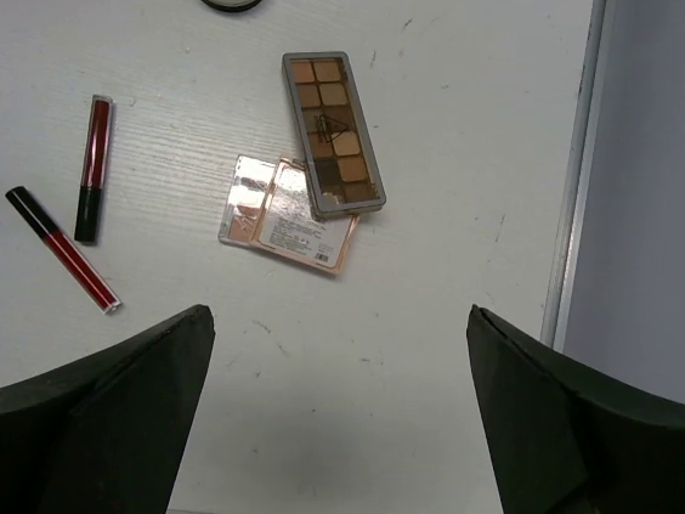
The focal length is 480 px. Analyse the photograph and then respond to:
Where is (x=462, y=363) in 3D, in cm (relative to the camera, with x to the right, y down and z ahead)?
(9.9, 8.8, 38.8)

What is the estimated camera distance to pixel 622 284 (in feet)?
1.289

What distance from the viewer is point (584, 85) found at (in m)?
0.421

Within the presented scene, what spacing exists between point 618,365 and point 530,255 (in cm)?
11.4

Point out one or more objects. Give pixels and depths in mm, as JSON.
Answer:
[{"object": "brown palette", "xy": [333, 133], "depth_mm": 352}]

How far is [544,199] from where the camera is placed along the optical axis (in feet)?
1.335

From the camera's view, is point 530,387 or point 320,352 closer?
point 530,387

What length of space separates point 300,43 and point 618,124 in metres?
0.295

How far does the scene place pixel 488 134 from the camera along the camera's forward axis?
1.313 feet

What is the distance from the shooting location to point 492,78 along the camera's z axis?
402mm

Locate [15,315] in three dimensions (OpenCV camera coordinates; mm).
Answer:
(-227, 40, 334)

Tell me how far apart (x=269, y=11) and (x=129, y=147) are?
15.0 centimetres

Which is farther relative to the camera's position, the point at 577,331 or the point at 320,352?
the point at 577,331

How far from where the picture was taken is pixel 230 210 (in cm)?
35.9

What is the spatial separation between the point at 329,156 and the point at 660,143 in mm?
278

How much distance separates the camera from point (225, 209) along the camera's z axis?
0.360 meters

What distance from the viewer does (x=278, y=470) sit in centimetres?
36.0

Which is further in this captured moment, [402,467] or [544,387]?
[402,467]
